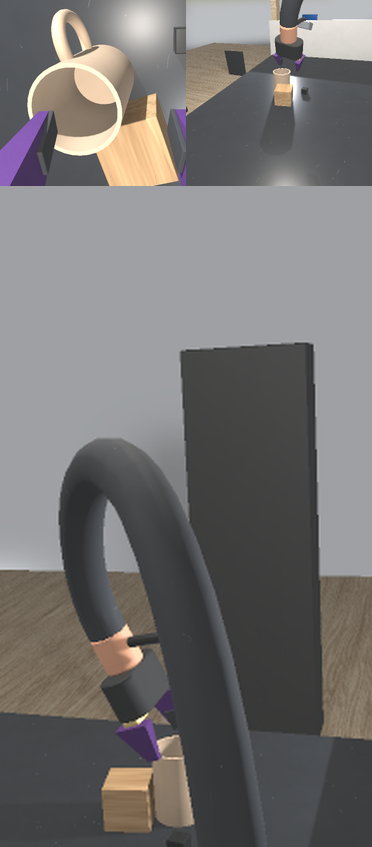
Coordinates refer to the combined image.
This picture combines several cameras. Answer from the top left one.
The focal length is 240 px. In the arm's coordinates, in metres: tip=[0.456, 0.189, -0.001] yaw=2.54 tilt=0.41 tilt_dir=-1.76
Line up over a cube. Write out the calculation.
Cube: pixel (140, 148)
Where the gripper would land: (117, 106)
Error right in the image ~ 0.013 m
Error up in the image ~ -0.049 m
Image right, in the arm's axes = (cos(yaw), sin(yaw)) = (cos(2.54), sin(2.54)) = (-0.824, 0.566)
Image up, in the arm's axes = (-sin(yaw), cos(yaw)) = (-0.566, -0.824)
Move = error right * image right + error up * image up = 0.013 * (-0.824, 0.566) + (-0.049) * (-0.566, -0.824) = (0.017, 0.048) m
New position = tip + move = (0.456, 0.189) + (0.017, 0.048) = (0.473, 0.237) m
Distance to move = sqrt(0.017**2 + 0.048**2) = 0.051 m
Lined up already (within 0.02 m)? 0.051 >= 0.02, so no
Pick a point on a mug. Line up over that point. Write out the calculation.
Mug: pixel (82, 90)
Where the gripper would land: (117, 106)
Error right in the image ~ -0.050 m
Error up in the image ~ -0.020 m, after correcting for the viewing angle (in raw pixels, the point is above the landing spot)
Image right, in the arm's axes = (cos(yaw), sin(yaw)) = (cos(2.54), sin(2.54)) = (-0.824, 0.566)
Image up, in the arm's axes = (-sin(yaw), cos(yaw)) = (-0.566, -0.824)
Move = error right * image right + error up * image up = -0.050 * (-0.824, 0.566) + (-0.020) * (-0.566, -0.824) = (0.053, -0.012) m
New position = tip + move = (0.456, 0.189) + (0.053, -0.012) = (0.509, 0.177) m
Distance to move = sqrt(0.053**2 + (-0.012)**2) = 0.054 m
Lined up already (within 0.02 m)? 0.054 >= 0.02, so no
